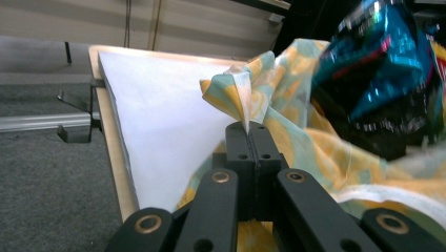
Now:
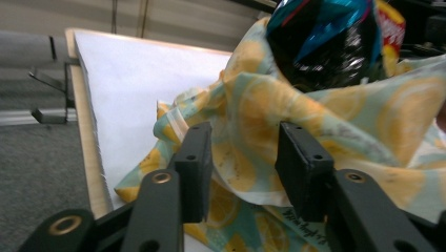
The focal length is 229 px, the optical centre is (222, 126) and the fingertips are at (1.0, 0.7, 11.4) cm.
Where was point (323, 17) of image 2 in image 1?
[383, 74]
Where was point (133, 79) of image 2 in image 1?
[158, 102]
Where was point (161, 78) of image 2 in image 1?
[186, 99]
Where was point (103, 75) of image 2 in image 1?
[130, 99]
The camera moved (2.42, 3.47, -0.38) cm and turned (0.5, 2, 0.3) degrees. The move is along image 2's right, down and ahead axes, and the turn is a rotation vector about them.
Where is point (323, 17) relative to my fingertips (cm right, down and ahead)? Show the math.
In image 1: (383, 74)
Lens distortion: small
Without the rotation = (383, 74) rotated by (-0.5, -2, -0.3) degrees = (371, 76)
Shift in y = 76 - 17 = 59 px
Pixels from centre = 76 - 126 = -50 px
Depth = (focal length × move down - pixels from centre × move ahead) / shift = (229 × 3.47 - (-50) × (-0.38)) / 59 = (794.63 - 19) / 59 = 775.63 / 59 = 13.1 cm
Right of the camera = (x - centre x) × depth / focal length = (323 - 222) × 13.1 / 229 = 5.8 cm
Down from the camera = (y - centre y) × depth / focal length = (17 - 126) × 13.1 / 229 = -6.2 cm
Offset = (right, down, depth) - fingertips = (5.8, -6.2, 13.1) - (1.0, 0.7, 11.4) = (4.8, -6.9, 1.7) cm
Between the fingers? no
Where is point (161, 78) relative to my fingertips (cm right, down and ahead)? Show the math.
In image 1: (186, 99)
Lens distortion: small
Without the rotation = (186, 99) rotated by (-0.5, -2, -0.3) degrees = (178, 101)
Shift in y = 101 - 78 = 23 px
Pixels from centre = 101 - 126 = -25 px
Depth = (focal length × move down - pixels from centre × move ahead) / shift = (229 × 3.47 - (-25) × (-0.38)) / 23 = (794.63 - 9.5) / 23 = 785.13 / 23 = 34.1 cm
Right of the camera ≈ -9.2 cm
Down from the camera ≈ -7.3 cm
Offset = (right, down, depth) - fingertips = (-9.2, -7.3, 34.1) - (1.0, 0.7, 11.4) = (-10.2, -8.0, 22.7) cm
Between the fingers? no
